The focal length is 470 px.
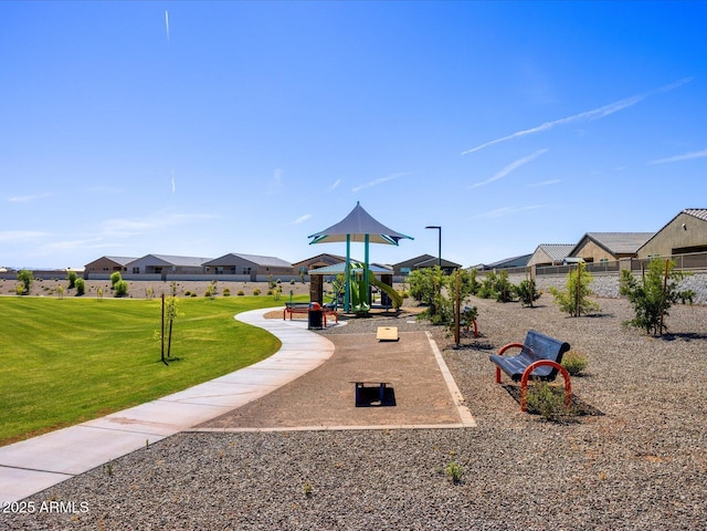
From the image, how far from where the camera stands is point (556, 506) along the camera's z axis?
171 inches

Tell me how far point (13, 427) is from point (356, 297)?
64.0ft

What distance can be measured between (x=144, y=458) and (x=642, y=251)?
45548mm

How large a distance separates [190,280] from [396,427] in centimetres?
6560

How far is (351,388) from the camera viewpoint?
9.39m

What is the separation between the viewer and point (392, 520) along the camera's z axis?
4.15m

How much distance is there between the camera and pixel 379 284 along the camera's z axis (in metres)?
27.0

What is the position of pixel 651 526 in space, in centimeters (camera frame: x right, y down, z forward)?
(253, 221, 399)

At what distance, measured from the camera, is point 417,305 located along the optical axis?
31.2 meters

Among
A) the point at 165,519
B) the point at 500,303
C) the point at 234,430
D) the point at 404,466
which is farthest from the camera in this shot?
the point at 500,303

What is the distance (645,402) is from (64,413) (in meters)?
9.75

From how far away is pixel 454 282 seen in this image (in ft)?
52.1

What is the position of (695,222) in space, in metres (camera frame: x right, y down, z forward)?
(24.35, -3.03, 33.41)

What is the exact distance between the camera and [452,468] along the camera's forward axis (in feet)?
16.2

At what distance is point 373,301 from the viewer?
36469 millimetres

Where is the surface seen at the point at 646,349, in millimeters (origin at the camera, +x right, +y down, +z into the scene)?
(7758, 2206, 12406)

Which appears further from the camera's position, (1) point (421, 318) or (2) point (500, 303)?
(2) point (500, 303)

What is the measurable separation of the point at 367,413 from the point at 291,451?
2.03 m

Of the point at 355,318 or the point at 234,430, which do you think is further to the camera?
the point at 355,318

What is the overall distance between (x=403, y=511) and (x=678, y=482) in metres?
2.90

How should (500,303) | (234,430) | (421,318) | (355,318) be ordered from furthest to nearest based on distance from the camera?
(500,303)
(355,318)
(421,318)
(234,430)

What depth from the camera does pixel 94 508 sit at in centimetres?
444

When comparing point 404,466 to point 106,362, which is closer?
point 404,466
